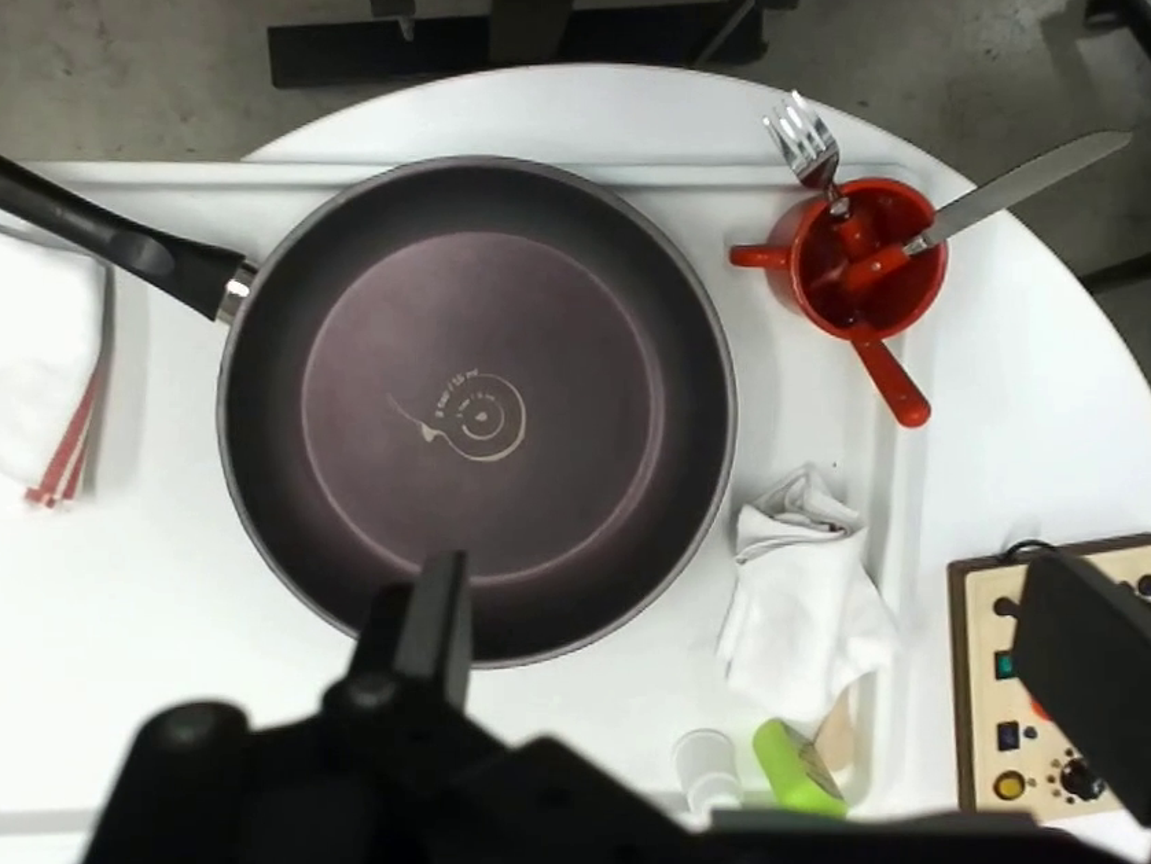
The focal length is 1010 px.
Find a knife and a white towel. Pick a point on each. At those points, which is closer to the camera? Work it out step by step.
Knife: at (1029, 184), depth ~ 53.6 cm
White towel: at (802, 617), depth ~ 64.4 cm
Compare the depths: 53.6 < 64.4
Closer to the camera: knife
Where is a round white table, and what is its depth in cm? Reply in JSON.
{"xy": [1070, 363], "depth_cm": 67.5}
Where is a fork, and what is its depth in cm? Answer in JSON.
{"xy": [805, 140], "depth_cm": 52.3}
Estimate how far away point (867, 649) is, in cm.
66.1
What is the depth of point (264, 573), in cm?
67.5
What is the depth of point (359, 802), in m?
0.11
